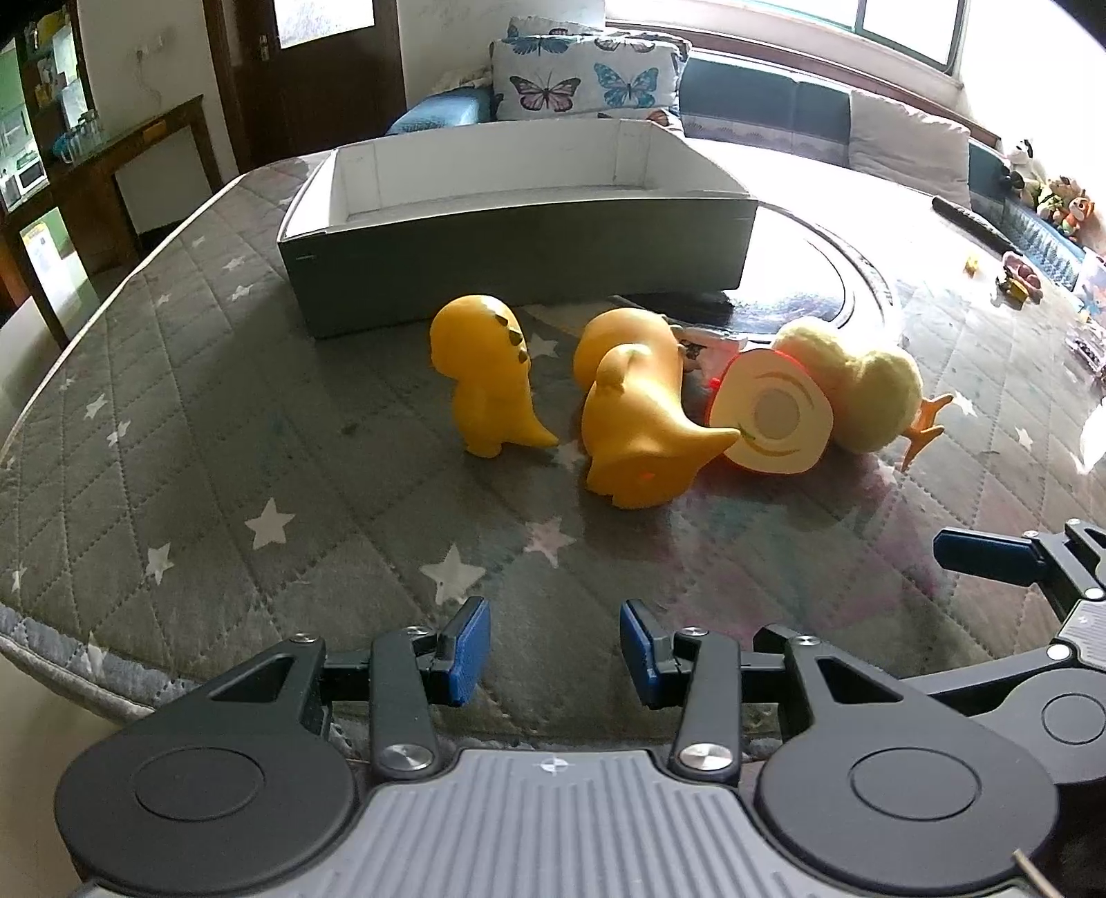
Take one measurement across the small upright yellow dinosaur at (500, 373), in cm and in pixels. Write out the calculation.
Real size ≈ 3.1 cm
Edge pixels: (454, 389), (530, 364)
Size in the image = √((530 − 454)² + (389 − 364)²) = 80 px
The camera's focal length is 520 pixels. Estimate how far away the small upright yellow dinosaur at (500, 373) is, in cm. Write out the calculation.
Distance = focal length × real size ÷ size in the image = 520 × 3.1 ÷ 80 = 20.1 cm
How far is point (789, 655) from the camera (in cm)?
8.7
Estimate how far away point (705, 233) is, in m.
0.267
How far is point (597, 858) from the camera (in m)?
0.044
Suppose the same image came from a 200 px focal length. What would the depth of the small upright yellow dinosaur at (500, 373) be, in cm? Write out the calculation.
Distance = focal length × real size ÷ size in the image = 200 × 3.1 ÷ 80 = 7.8 cm
